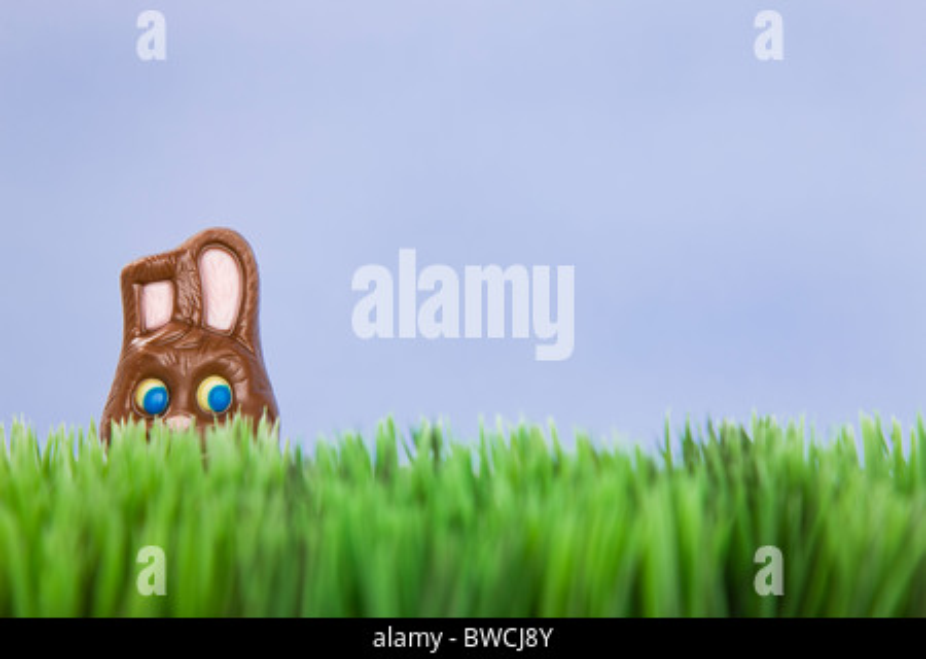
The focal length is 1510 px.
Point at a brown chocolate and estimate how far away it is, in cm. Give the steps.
Location: (192, 336)
Opposite edges: (173, 427), (215, 229)
Span in the image = √((215 - 173)² + (427 - 229)²) = 202 px
Actual span ≈ 7.5 cm
Depth = focal length × actual span / span in the image = 1510 × 7.5 / 202 = 56.1 cm
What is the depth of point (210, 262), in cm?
56.3
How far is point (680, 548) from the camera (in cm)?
33.5
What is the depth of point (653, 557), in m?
0.33
